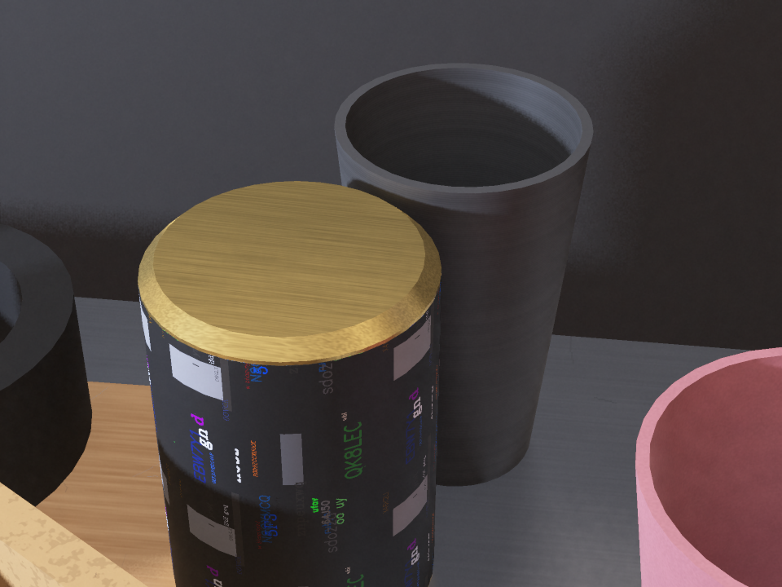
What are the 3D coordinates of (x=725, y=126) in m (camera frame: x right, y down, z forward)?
(0.166, -0.083, 0.737)

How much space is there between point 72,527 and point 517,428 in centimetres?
13.6

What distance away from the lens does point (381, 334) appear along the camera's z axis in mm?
340

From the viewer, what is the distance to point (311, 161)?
2.559 ft

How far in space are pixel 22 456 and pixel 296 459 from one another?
11.8cm

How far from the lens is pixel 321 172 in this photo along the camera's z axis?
783 mm

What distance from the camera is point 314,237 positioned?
1.202ft

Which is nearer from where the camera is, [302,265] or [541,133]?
[302,265]

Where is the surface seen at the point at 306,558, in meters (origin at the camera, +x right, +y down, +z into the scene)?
(-0.021, 0.066, 0.371)

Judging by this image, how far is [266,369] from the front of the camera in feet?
1.099

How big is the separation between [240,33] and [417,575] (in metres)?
0.406

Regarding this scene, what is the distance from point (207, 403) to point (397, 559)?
0.075 metres

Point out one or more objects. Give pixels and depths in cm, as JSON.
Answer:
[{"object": "cup", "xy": [478, 232], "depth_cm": 38.7}]

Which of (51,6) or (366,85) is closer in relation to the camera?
(366,85)

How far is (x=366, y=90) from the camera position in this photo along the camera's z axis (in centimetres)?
42.1

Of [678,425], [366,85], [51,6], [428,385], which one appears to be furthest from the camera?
[51,6]

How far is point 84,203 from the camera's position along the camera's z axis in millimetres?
815

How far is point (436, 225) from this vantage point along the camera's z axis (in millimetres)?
386
